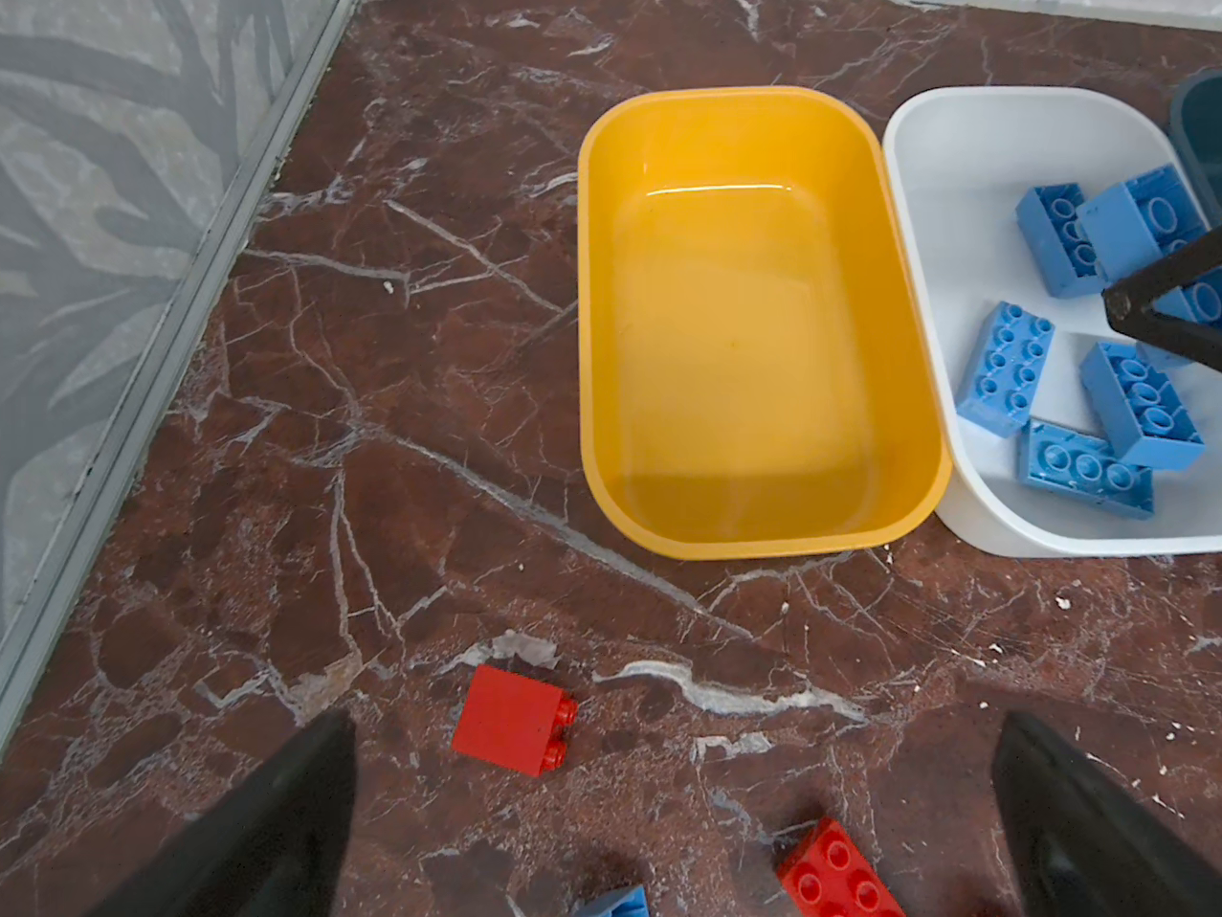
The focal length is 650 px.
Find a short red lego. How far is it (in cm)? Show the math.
Pixel: (514, 717)
Edges: (464, 705), (560, 737)
Apparent size = √((560 - 464)² + (737 - 705)²) = 101 px
Actual size ≈ 4.2 cm
Distance = focal length × actual size / apparent size = 650 × 4.2 / 101 = 27.0 cm
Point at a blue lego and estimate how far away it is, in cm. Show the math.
Pixel: (1069, 462)
Edges: (1022, 448), (1152, 490)
Apparent size = √((1152 - 1022)² + (490 - 448)²) = 137 px
Actual size ≈ 6.8 cm
Distance = focal length × actual size / apparent size = 650 × 6.8 / 137 = 32.3 cm
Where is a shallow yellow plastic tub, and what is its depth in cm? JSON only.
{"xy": [763, 442], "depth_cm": 34.6}
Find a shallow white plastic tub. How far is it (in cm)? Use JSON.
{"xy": [979, 143], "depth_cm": 38.8}
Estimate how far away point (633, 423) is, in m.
0.35
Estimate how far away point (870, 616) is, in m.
0.32
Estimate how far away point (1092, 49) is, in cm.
47.8
